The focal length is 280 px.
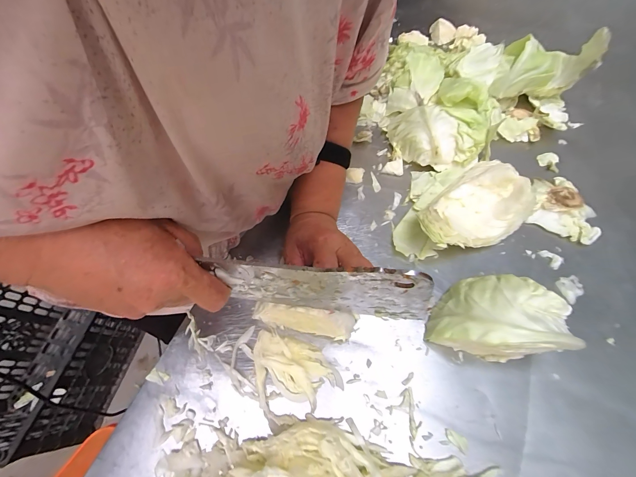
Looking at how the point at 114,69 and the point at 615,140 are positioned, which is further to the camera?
the point at 615,140

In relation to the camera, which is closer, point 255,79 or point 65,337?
point 255,79

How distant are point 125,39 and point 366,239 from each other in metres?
0.308

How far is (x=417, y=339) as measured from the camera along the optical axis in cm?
32.1

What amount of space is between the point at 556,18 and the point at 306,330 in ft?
2.781

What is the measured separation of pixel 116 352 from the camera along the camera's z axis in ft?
3.160

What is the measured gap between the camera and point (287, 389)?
286mm

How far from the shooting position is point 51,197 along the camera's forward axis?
0.431 ft

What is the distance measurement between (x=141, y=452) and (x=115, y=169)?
10.79 inches

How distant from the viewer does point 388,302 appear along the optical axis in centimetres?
21.1

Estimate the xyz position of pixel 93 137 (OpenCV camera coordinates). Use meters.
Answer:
(-0.101, -0.046, 0.128)

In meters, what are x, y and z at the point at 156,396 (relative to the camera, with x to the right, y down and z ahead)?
(-0.163, 0.160, 0.288)

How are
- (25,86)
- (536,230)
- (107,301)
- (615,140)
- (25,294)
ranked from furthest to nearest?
(25,294) → (615,140) → (536,230) → (107,301) → (25,86)

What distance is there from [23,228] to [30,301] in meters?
1.148

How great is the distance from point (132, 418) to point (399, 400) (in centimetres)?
26.6

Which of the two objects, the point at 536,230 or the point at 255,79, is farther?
the point at 536,230

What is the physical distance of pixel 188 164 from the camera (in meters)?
0.176

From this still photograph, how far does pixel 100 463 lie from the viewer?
10.37 inches

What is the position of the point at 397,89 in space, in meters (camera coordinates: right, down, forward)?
(0.127, -0.237, 0.454)

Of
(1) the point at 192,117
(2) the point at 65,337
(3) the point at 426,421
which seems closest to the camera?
(1) the point at 192,117

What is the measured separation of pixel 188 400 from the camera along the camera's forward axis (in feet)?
0.942

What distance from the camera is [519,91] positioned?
17.98 inches

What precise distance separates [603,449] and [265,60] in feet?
1.432
